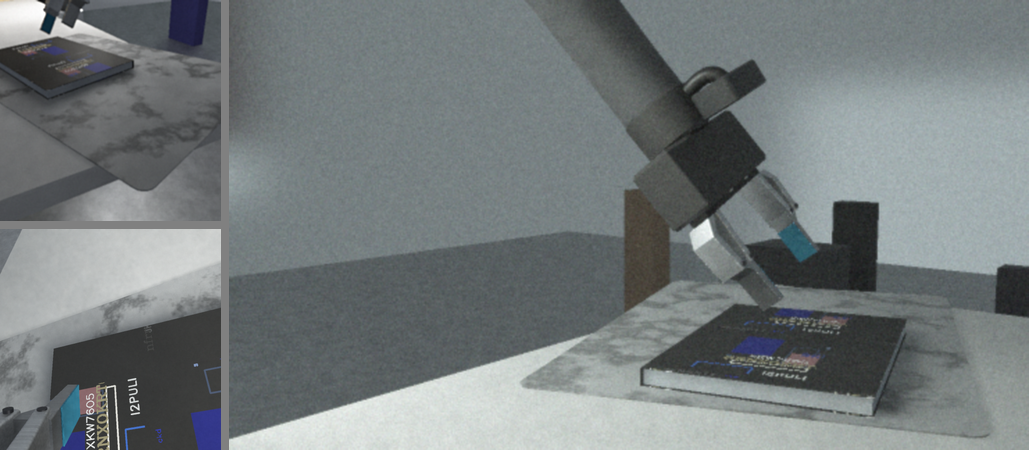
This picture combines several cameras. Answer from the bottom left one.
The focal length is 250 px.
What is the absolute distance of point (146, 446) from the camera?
0.615 feet

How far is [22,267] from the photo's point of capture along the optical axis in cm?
38.5

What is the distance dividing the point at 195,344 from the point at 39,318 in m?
0.20

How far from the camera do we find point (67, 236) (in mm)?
381

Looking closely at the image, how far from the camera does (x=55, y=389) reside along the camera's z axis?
0.796ft

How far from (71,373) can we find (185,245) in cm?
19.8

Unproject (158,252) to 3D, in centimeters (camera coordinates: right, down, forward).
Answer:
(5.9, -10.6, 29.8)

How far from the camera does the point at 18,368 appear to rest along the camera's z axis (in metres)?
0.29

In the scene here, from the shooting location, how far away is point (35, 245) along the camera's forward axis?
400mm

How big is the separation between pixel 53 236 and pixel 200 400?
33.2 cm

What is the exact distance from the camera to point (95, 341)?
25.1cm

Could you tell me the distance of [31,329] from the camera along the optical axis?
31.6 centimetres

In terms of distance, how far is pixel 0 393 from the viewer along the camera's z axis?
28.5cm

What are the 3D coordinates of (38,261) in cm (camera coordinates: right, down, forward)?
(-10.6, -11.5, 37.8)

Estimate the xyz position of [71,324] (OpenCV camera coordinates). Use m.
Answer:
(-0.045, -0.017, 0.294)
